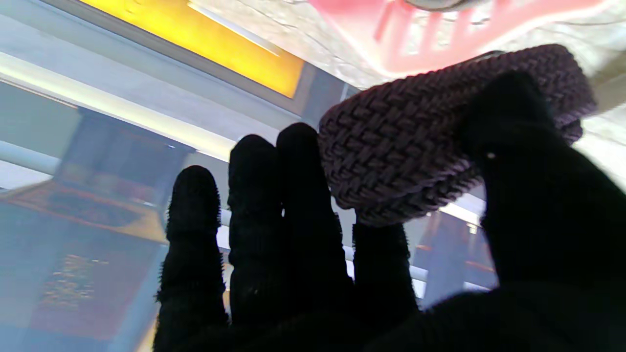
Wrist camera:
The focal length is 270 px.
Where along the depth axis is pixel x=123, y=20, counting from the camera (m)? 0.307
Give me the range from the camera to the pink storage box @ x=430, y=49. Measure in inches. 7.2
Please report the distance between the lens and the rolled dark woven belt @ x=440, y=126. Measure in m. 0.078
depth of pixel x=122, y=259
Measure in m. 0.292
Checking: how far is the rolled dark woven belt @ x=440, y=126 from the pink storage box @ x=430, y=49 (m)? 0.134
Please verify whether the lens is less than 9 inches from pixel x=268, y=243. yes
